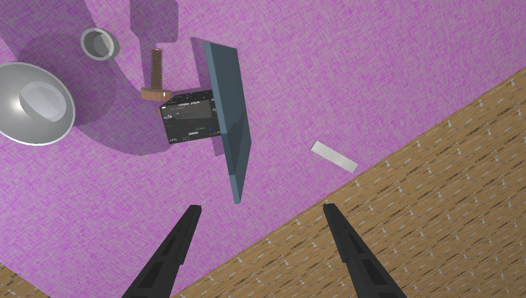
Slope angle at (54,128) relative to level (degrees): 43 deg
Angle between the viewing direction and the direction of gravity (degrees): 21 deg
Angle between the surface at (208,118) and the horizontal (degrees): 0 deg
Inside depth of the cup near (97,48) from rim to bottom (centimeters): 2.7 centimeters
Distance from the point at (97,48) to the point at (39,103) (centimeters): 13.9 centimeters
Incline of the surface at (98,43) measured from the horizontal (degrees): 0 deg
